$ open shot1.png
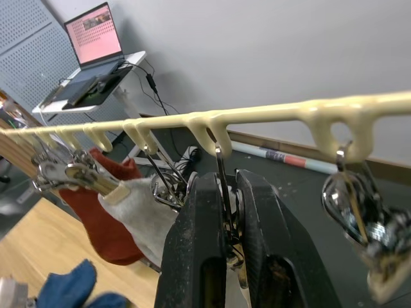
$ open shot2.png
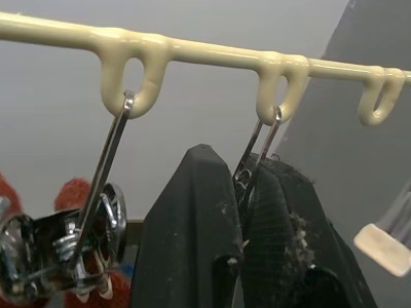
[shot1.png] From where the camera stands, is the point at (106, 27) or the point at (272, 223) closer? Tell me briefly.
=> The point at (272, 223) is nearer the lens.
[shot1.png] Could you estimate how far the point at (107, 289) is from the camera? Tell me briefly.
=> 41.6 cm, roughly.
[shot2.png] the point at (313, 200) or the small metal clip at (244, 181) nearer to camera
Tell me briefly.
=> The point at (313, 200) is nearer the lens.
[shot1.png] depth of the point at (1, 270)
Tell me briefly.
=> Around 55.4 cm.
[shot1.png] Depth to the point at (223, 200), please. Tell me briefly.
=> The camera is 8.9 cm from the point at (223, 200).
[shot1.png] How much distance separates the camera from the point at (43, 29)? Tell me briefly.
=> I'd say 148.0 cm.
